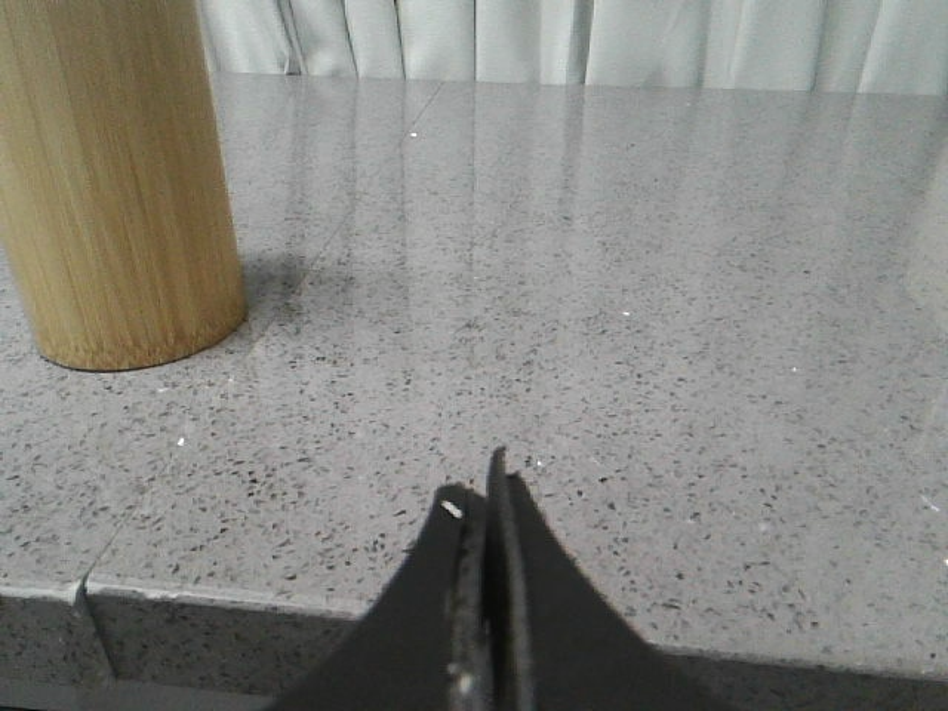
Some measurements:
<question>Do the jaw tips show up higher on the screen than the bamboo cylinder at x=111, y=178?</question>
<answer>No.</answer>
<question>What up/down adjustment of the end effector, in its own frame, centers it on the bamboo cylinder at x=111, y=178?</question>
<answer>Up by 3.6 cm.</answer>
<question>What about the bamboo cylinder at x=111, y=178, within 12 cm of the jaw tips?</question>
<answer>No.</answer>
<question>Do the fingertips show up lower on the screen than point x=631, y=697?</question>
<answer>No.</answer>
